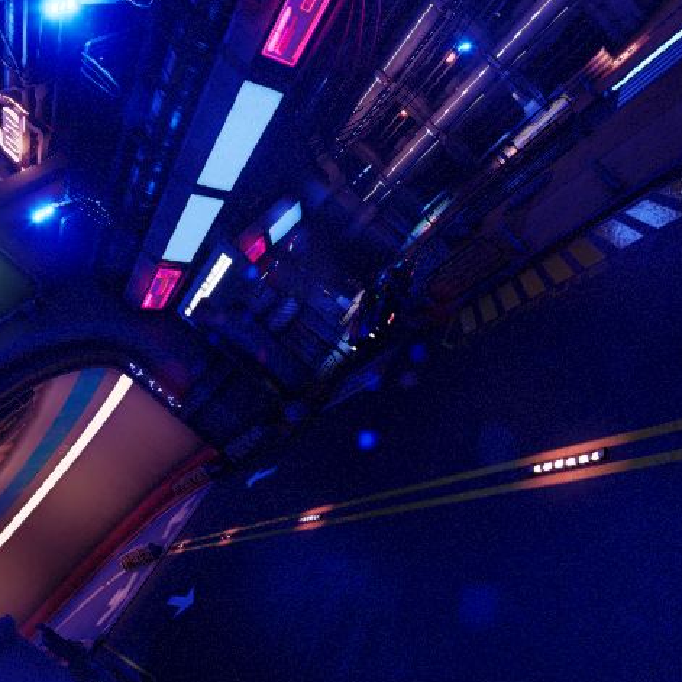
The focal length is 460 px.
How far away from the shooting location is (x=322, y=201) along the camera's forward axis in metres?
34.2

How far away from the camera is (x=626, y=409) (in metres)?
7.10

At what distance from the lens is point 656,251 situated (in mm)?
9475

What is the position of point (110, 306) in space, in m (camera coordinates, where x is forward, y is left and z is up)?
(23.17, 12.05, 1.80)

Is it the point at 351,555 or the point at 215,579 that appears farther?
the point at 215,579

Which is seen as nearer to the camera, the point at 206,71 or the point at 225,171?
the point at 206,71

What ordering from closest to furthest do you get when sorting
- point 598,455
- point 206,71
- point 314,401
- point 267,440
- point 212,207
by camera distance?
point 598,455 → point 206,71 → point 212,207 → point 314,401 → point 267,440

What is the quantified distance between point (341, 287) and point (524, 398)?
26424 mm

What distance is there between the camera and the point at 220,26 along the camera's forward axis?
12.8 m

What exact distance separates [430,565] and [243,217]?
2746 cm

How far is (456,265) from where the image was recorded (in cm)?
1904

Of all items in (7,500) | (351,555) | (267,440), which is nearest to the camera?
(351,555)

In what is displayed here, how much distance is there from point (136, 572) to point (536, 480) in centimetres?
2567

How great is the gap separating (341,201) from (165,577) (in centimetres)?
2628

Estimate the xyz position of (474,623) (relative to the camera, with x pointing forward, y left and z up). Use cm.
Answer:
(630, -173, -375)

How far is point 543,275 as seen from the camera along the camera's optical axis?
1257cm

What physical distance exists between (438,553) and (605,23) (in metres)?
29.2

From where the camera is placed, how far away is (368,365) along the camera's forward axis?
1923 centimetres

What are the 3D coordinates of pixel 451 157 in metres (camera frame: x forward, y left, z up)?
(33.13, -7.47, 12.76)

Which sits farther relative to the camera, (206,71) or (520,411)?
(206,71)

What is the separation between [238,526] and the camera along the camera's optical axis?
17.1 meters

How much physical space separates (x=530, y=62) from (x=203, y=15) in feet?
73.5

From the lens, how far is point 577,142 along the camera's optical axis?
59.9 ft
